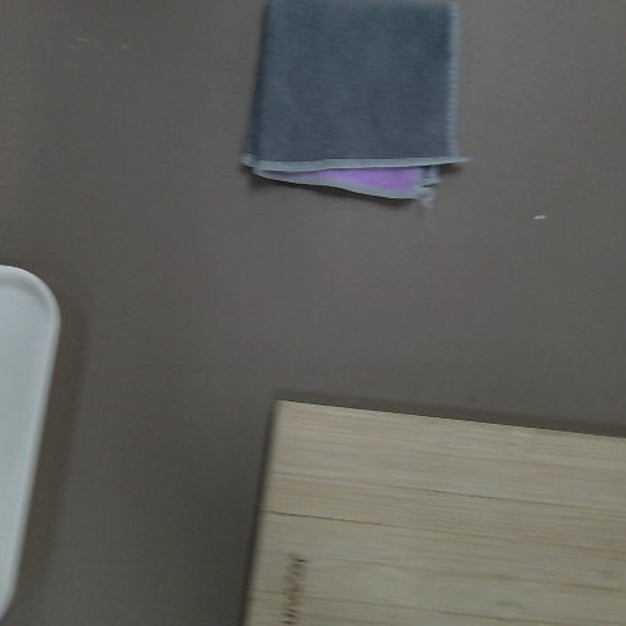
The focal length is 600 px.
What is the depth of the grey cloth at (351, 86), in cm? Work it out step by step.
True size ≈ 12.7 cm
Endpoints: (257, 86), (454, 86)
Size in the image = 454 − 257 = 197 px
Depth = focal length × true size / size in the image = 600 × 12.7 / 197 = 38.7 cm
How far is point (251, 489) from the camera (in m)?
0.364
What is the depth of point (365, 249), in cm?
38.3
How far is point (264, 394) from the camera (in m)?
0.371
